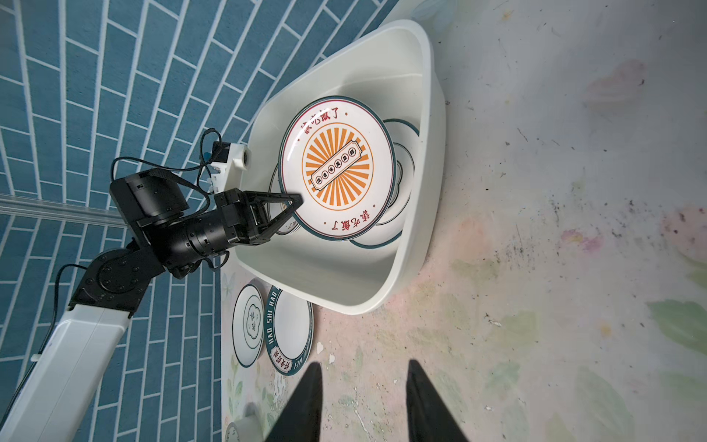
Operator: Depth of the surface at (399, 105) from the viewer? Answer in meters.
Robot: approximately 0.376 meters
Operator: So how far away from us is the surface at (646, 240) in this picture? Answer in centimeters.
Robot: approximately 19.4 centimeters
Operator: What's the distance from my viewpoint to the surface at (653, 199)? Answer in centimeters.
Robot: approximately 19.4 centimeters
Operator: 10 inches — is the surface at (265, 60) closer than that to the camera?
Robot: nope
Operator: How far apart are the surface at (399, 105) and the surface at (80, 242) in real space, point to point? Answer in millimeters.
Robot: approximately 898 millimeters
